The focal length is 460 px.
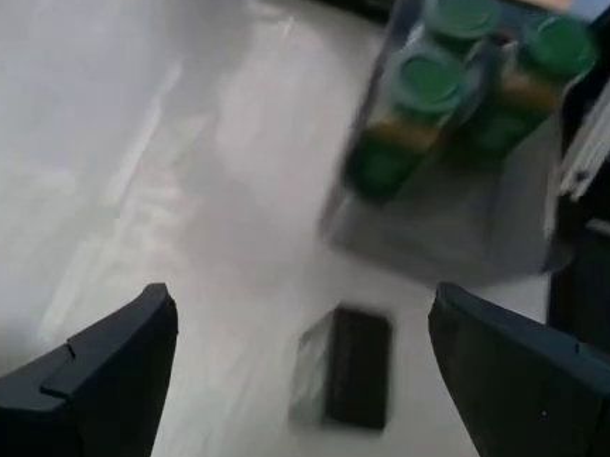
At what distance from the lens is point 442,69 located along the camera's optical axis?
0.257m

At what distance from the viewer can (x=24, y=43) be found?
0.338 m

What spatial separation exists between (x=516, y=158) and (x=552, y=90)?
93 millimetres

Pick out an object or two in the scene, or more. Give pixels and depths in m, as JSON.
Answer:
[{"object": "small black boxy spice tin", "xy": [343, 370], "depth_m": 0.212}]

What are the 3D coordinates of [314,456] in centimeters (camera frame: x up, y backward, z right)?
(-13.6, -27.3, 0.5)

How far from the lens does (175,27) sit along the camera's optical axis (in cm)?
37.4

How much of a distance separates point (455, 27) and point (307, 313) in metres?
0.197

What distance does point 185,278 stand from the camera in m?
0.297

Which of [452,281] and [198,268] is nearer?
[198,268]

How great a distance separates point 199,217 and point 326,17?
0.227 m

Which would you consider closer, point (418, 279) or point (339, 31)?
point (418, 279)

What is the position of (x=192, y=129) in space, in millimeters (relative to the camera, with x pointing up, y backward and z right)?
(76, -341, -86)

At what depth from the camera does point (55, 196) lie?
298mm

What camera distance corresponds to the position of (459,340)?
0.094 meters

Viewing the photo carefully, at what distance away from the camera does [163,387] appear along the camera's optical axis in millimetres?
91

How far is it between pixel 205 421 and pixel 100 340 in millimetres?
219

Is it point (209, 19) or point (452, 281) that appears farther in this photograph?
point (209, 19)

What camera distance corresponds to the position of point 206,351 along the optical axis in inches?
11.10
